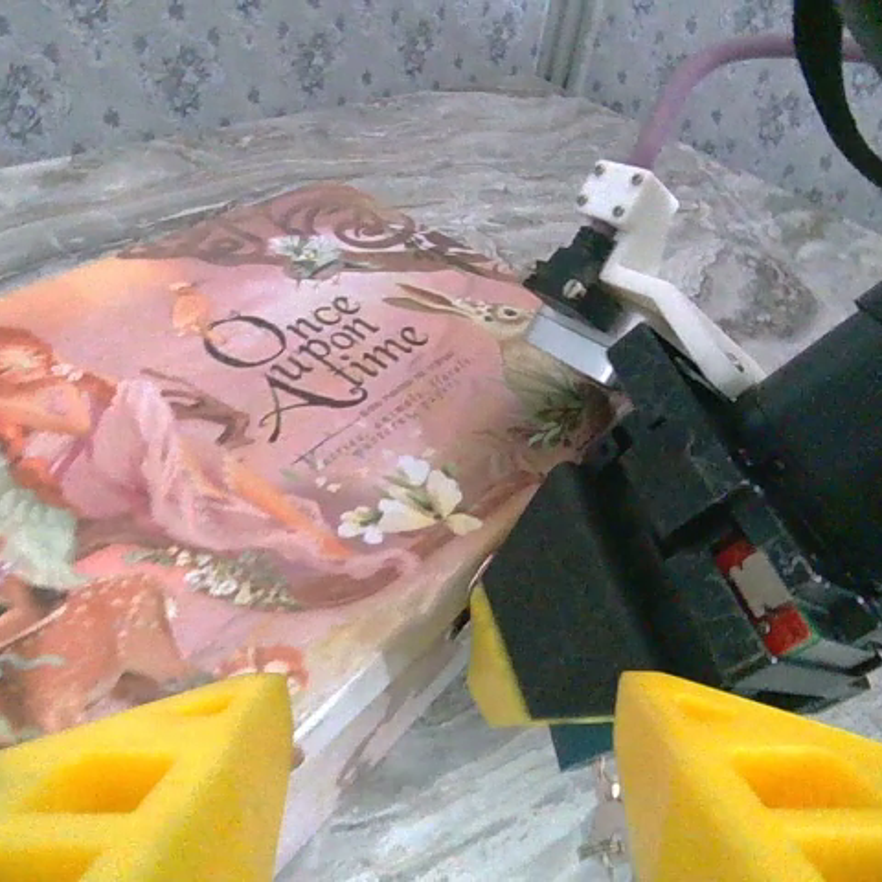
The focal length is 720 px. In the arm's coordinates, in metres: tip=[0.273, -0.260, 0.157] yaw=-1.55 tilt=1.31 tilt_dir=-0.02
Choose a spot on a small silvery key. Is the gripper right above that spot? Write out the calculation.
Small silvery key: at (601, 820)
Going straight down, the gripper lands at: (390, 867)
Error right in the image ≈ 0.074 m
Error up in the image ≈ 0.043 m
Image right, in the arm's axes = (cos(yaw), sin(yaw)) = (cos(-1.55), sin(-1.55)) = (0.021, -1.000)
Image up, in the arm's axes = (-sin(yaw), cos(yaw)) = (1.000, 0.021)
Move = error right · image right + error up · image up = 0.074 · (0.021, -1.000) + 0.043 · (1.000, 0.021) = (0.045, -0.073) m
New position = tip + move = (0.273, -0.260) + (0.045, -0.073) = (0.318, -0.333) m
Length of the move = √(0.045² + (-0.073)²) = 0.086 m
Lined up (within 0.02 m)? 0.086 ≥ 0.02, so no
